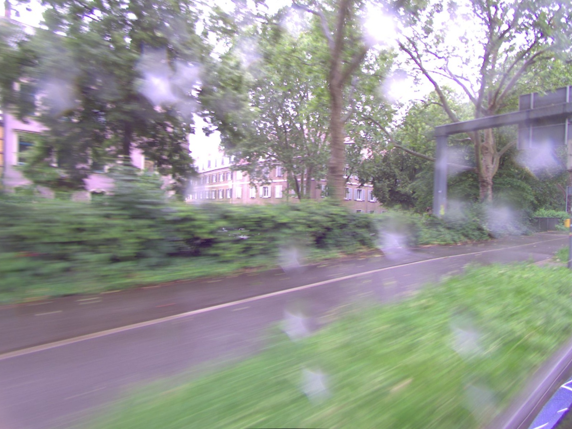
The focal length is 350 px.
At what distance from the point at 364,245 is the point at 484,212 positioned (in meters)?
8.89

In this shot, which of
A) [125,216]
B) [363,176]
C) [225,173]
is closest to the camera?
[125,216]

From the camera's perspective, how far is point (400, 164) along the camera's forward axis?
40.9 metres

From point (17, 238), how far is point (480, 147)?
17.8 meters

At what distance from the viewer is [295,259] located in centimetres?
819

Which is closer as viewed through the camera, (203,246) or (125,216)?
(125,216)

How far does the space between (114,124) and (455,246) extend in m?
16.1

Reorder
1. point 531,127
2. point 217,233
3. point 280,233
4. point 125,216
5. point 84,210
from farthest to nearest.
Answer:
1. point 531,127
2. point 280,233
3. point 217,233
4. point 125,216
5. point 84,210

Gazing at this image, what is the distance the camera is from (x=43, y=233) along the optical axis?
5.18 metres

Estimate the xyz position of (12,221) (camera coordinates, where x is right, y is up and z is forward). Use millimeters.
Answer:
(-3690, -85, 4812)

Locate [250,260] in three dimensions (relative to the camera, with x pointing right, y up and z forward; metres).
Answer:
(-0.73, -0.93, 7.38)

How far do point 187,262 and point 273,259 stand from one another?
1.89m

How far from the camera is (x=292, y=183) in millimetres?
37356

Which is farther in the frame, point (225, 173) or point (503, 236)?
point (225, 173)

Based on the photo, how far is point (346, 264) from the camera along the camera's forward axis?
8084 millimetres

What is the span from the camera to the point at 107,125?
16.7 meters

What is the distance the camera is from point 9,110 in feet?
46.8

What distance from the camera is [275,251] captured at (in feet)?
25.5

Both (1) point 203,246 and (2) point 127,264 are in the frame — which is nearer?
(2) point 127,264

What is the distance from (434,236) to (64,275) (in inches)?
483

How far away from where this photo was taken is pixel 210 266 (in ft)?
22.0

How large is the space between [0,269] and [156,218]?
7.06 feet

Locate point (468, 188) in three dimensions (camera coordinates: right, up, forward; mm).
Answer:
(9938, 1341, 19216)
